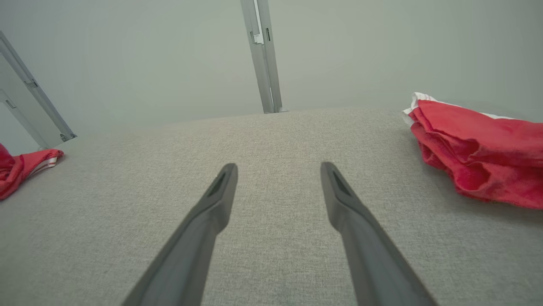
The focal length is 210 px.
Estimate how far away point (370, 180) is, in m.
0.227
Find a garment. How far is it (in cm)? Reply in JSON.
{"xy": [481, 145], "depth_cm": 17.0}
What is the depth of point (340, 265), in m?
0.162
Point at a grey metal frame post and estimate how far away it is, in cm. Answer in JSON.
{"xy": [251, 11], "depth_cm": 56.6}
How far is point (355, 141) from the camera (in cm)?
28.8
